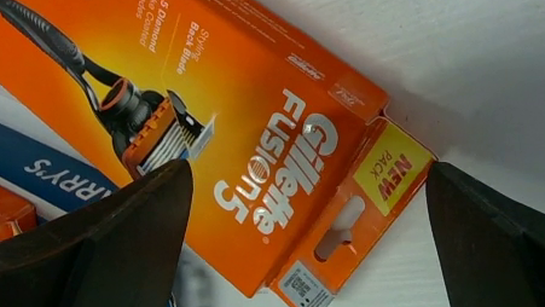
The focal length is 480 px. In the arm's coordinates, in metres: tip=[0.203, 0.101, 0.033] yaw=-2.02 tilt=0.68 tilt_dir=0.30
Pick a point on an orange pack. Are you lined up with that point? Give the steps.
Orange pack: at (146, 59)
Going straight down, the gripper lands at: (313, 151)
Offset right in the picture: about -0.069 m
Offset up in the picture: about 0.022 m
Picture right, in the arm's axes = (cos(yaw), sin(yaw)) = (cos(-2.02), sin(-2.02)) = (-0.434, -0.901)
Picture up, in the arm's axes = (-sin(yaw), cos(yaw)) = (0.901, -0.434)
Move = offset right * picture right + offset up * picture up = -0.069 * (-0.434, -0.901) + 0.022 * (0.901, -0.434) = (0.050, 0.053) m
Target = tip + move = (0.203, 0.101) + (0.050, 0.053) = (0.253, 0.154) m
Distance to move = sqrt(0.050^2 + 0.053^2) = 0.073 m
Lined up (within 0.02 m)? 0.073 >= 0.02, so no
